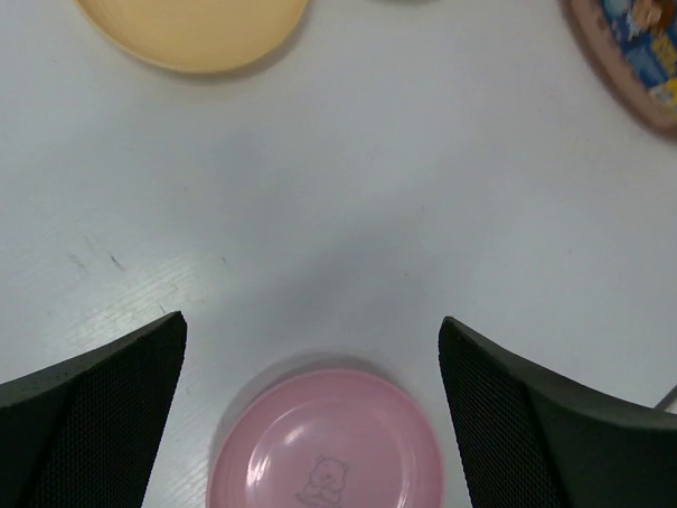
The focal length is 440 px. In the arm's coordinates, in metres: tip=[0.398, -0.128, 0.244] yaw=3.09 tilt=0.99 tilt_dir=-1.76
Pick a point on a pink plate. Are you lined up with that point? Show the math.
Pink plate: pixel (332, 455)
Spot straight below the gripper: (265, 317)
Offset right in the picture ≈ 0.061 m
Offset up in the picture ≈ -0.118 m
Picture right, in the arm's axes = (cos(yaw), sin(yaw)) = (cos(3.09), sin(3.09)) = (-0.999, 0.052)
Picture up, in the arm's axes = (-sin(yaw), cos(yaw)) = (-0.052, -0.999)
Move = offset right · picture right + offset up · picture up = 0.061 · (-0.999, 0.052) + (-0.118) · (-0.052, -0.999) = (-0.055, 0.121) m
Goal = tip + move = (0.398, -0.128) + (-0.055, 0.121) = (0.343, -0.007) m
Length of the move = √((-0.055)² + 0.121²) = 0.133 m
Lined up (within 0.02 m)? 0.133 ≥ 0.02, so no
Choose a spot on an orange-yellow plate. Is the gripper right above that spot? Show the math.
Orange-yellow plate: pixel (190, 36)
Spot straight below the gripper: (265, 317)
Offset right in the picture ≈ -0.071 m
Offset up in the picture ≈ 0.233 m
Picture right, in the arm's axes = (cos(yaw), sin(yaw)) = (cos(3.09), sin(3.09)) = (-0.999, 0.052)
Picture up, in the arm's axes = (-sin(yaw), cos(yaw)) = (-0.052, -0.999)
Move = offset right · picture right + offset up · picture up = -0.071 · (-0.999, 0.052) + 0.233 · (-0.052, -0.999) = (0.059, -0.236) m
Goal = tip + move = (0.398, -0.128) + (0.059, -0.236) = (0.457, -0.364) m
Length of the move = √(0.059² + (-0.236)²) = 0.243 m
Lined up (within 0.02 m)? 0.243 ≥ 0.02, so no
